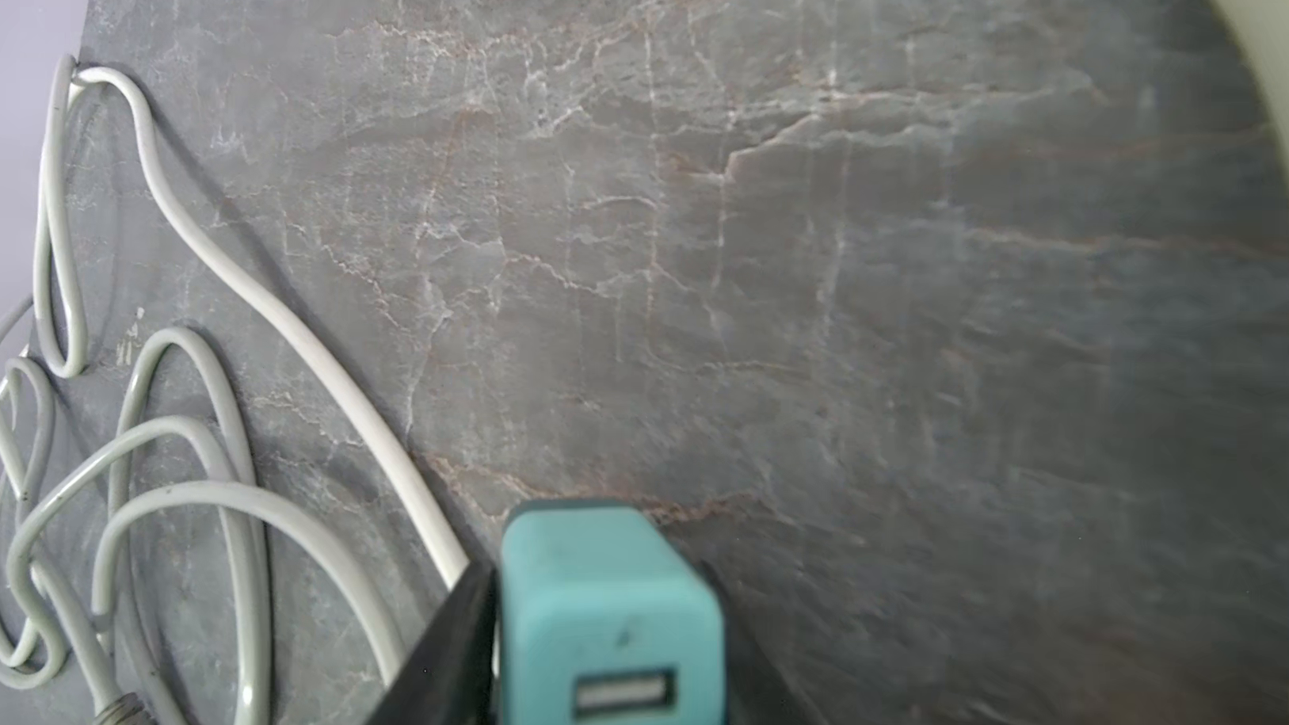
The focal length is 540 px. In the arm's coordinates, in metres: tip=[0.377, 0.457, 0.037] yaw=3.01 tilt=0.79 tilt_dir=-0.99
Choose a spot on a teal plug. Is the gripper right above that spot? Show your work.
Teal plug: pixel (612, 635)
Going straight down, the gripper lands at: (635, 554)
Gap right in the image ≈ 0.022 m, after correcting for the viewing angle (in raw pixels, the point is left of the landing spot)
Gap up in the image ≈ 0.009 m, after correcting for the viewing angle (in raw pixels, the point is below the landing spot)
Image right, in the arm's axes = (cos(yaw), sin(yaw)) = (cos(3.01), sin(3.01)) = (-0.991, 0.131)
Image up, in the arm's axes = (-sin(yaw), cos(yaw)) = (-0.131, -0.991)
Move = gap right * image right + gap up * image up = 0.022 * (-0.991, 0.131) + 0.009 * (-0.131, -0.991) = (-0.023, -0.006) m
New position = tip + move = (0.377, 0.457) + (-0.023, -0.006) = (0.354, 0.451) m
Distance to move = sqrt((-0.023)^2 + (-0.006)^2) = 0.024 m
Lined up (within 0.02 m)? 0.024 >= 0.02, so no
